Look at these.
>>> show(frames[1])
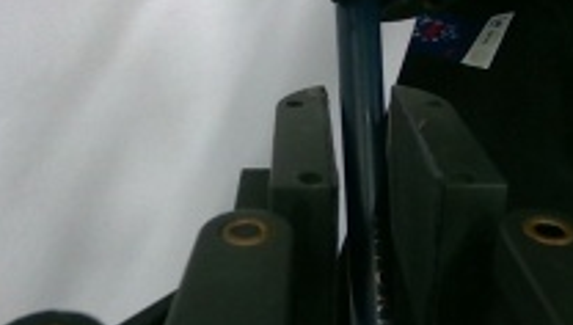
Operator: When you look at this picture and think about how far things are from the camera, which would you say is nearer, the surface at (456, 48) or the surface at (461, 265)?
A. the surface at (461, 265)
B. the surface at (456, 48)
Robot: A. the surface at (461, 265)
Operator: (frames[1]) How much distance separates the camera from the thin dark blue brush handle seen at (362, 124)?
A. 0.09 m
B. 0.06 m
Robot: A. 0.09 m
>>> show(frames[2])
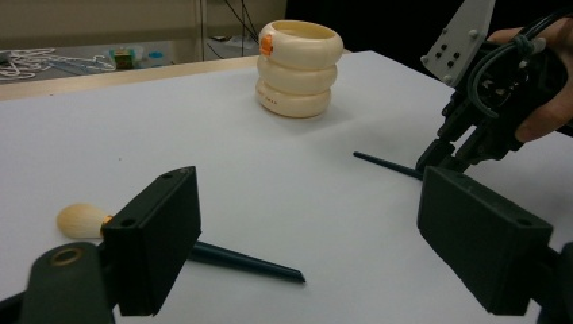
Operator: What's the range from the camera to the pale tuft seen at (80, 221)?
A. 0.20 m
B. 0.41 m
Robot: A. 0.20 m
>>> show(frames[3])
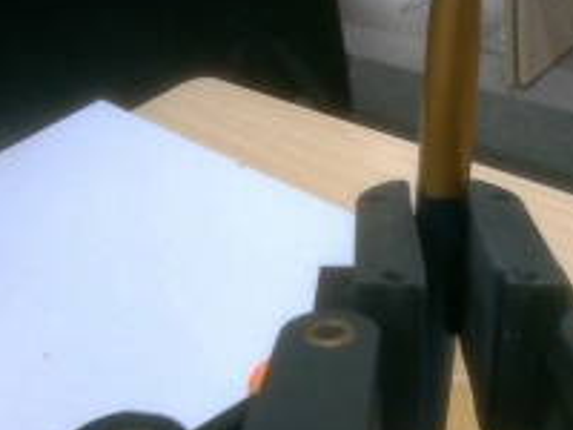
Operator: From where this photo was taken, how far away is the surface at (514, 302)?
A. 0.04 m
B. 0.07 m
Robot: B. 0.07 m
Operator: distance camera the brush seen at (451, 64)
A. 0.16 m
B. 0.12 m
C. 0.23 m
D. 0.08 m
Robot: D. 0.08 m
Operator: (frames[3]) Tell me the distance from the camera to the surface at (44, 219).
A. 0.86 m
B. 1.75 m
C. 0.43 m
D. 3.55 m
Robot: C. 0.43 m
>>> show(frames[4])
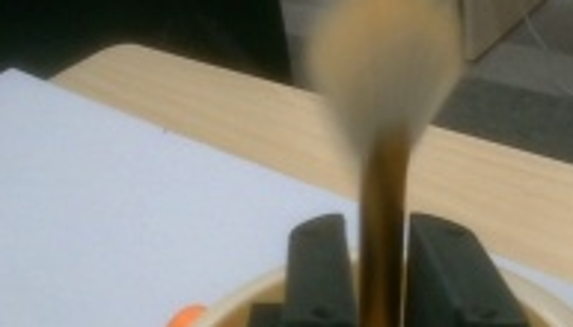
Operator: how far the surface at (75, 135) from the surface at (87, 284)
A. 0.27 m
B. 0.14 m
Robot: B. 0.14 m
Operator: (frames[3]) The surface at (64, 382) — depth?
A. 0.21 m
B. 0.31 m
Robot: B. 0.31 m
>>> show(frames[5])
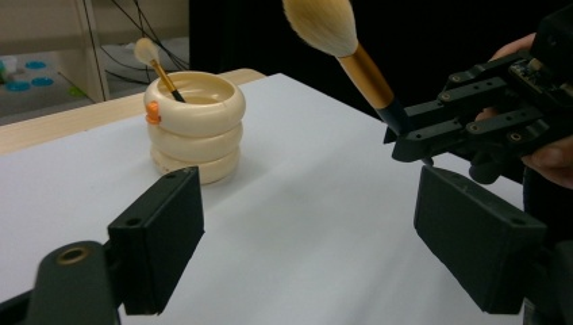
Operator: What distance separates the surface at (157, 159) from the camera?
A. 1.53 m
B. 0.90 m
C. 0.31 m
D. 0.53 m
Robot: C. 0.31 m
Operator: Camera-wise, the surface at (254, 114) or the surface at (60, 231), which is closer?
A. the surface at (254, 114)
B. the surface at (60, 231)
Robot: B. the surface at (60, 231)
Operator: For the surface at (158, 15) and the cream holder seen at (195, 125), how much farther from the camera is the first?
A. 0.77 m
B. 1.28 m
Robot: B. 1.28 m
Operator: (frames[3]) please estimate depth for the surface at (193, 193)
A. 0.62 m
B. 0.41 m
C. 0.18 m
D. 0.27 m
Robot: B. 0.41 m
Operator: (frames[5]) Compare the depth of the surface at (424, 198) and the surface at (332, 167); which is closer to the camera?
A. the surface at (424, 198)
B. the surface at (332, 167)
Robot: A. the surface at (424, 198)
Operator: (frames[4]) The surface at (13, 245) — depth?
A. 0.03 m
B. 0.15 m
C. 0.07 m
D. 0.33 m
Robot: D. 0.33 m
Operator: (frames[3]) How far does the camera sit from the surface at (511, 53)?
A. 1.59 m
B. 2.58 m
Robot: A. 1.59 m
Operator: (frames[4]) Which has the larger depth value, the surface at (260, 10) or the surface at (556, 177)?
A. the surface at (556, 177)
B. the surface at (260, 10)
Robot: B. the surface at (260, 10)
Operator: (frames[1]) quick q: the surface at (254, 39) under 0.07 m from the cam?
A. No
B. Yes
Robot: A. No
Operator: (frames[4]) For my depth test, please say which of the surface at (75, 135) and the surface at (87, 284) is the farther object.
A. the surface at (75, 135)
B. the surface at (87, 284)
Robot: A. the surface at (75, 135)
